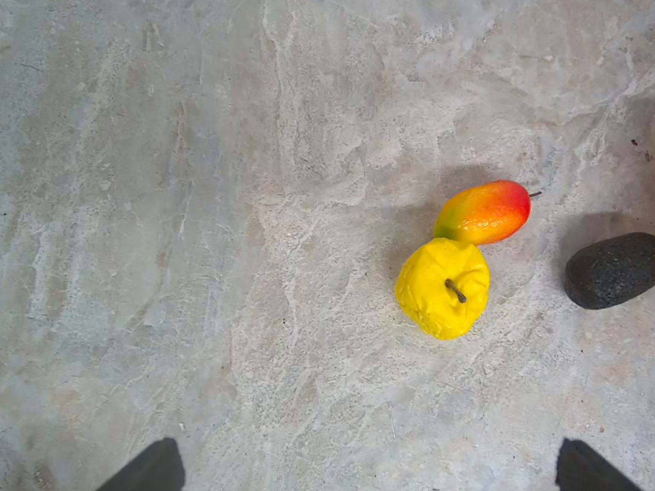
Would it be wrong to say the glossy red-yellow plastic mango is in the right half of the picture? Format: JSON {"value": "no"}
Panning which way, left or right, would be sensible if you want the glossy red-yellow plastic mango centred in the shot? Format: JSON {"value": "right"}
